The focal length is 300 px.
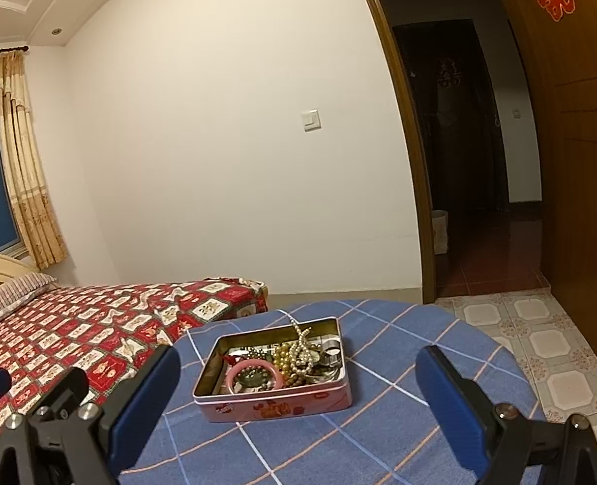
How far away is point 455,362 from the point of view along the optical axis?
0.328 meters

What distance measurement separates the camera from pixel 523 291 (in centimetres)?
133.8

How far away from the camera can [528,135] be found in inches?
88.07

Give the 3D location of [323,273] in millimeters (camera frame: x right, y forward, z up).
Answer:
(139, 1674, -172)

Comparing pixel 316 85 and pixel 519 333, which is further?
pixel 316 85

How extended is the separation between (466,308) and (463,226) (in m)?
1.447

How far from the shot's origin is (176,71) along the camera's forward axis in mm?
1535

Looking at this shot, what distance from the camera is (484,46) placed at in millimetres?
2085

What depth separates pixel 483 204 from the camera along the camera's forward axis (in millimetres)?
2623

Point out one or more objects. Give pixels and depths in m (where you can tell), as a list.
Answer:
- pink bangle [253, 375]
- pink tin box [277, 409]: 0.321 m
- blue checked cloth [304, 479]: 0.232 m
- red patterned cover [82, 322]: 0.780 m

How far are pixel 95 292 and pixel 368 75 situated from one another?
1604mm

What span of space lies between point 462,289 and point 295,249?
1015 millimetres

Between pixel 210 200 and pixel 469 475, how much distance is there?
1.762 metres

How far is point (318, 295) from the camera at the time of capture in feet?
5.661

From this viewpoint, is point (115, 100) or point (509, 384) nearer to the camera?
point (509, 384)

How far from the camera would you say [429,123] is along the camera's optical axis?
8.431ft

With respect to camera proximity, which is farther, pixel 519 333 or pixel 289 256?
pixel 289 256

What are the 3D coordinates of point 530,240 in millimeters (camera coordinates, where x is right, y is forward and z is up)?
(1946, 1976, 61)
